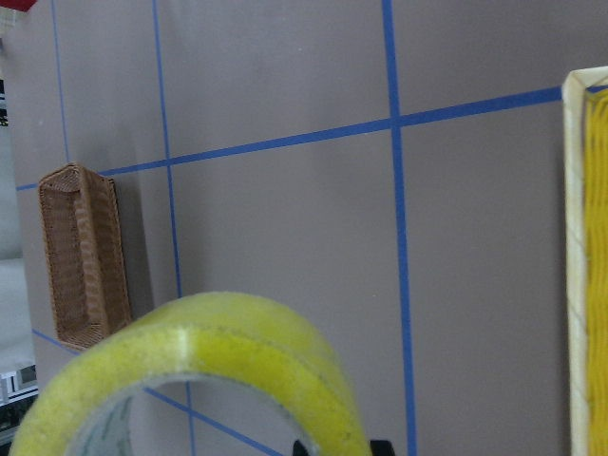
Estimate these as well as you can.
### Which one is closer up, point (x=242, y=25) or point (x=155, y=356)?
Pretty sure it's point (x=155, y=356).

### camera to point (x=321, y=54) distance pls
Looks like 0.460 meters.

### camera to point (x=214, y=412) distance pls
Point (x=214, y=412) sits about 0.651 meters away.

